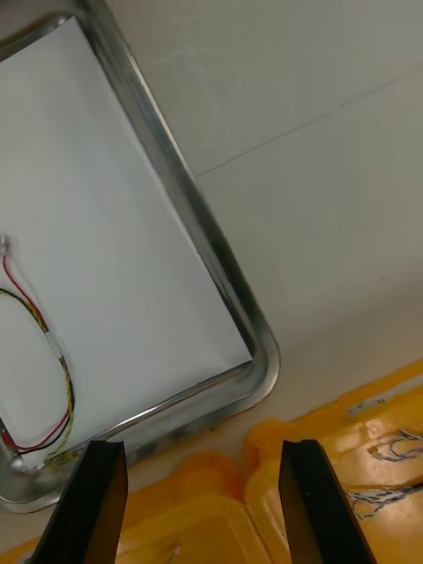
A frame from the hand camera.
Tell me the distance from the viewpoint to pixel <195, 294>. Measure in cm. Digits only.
28.2
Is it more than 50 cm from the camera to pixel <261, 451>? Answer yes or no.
No
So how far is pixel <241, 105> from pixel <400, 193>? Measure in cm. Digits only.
14.7
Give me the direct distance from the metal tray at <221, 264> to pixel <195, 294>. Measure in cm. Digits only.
4.3
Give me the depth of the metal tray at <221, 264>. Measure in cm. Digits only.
25.2
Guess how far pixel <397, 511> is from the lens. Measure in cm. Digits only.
30.0
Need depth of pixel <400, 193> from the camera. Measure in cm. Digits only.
27.9
